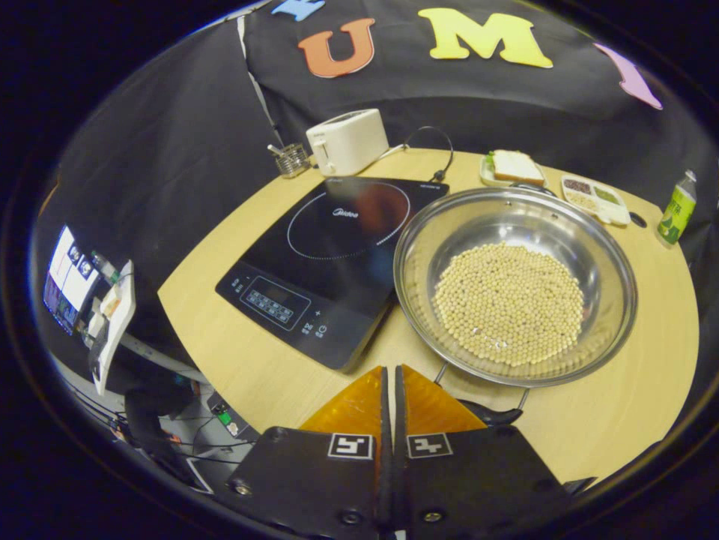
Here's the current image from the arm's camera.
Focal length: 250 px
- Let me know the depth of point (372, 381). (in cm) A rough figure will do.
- About 12 centimeters
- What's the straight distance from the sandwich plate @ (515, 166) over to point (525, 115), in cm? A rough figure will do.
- About 27 centimeters
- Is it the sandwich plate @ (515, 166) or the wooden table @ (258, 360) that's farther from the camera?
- The sandwich plate
